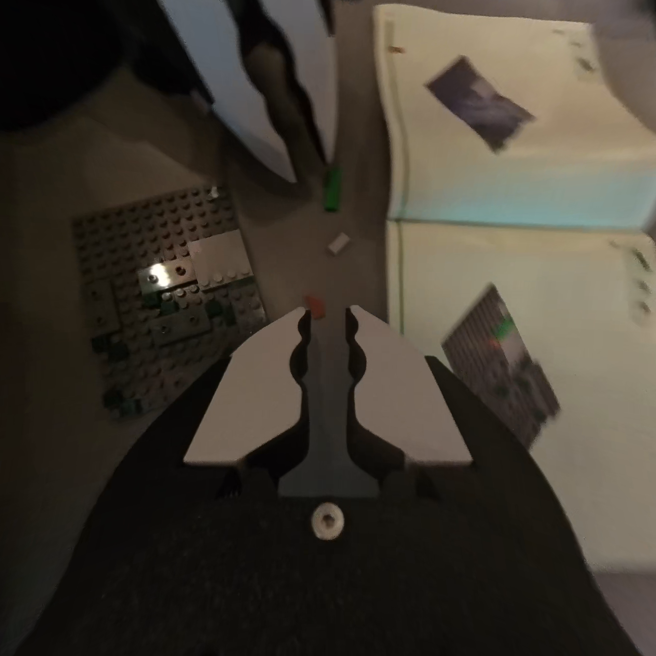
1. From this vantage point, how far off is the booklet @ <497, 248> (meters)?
0.18 meters
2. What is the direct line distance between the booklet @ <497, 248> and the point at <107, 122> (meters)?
0.28 meters
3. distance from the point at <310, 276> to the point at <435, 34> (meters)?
0.22 meters
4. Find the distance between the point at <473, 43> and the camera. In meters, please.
0.22 meters
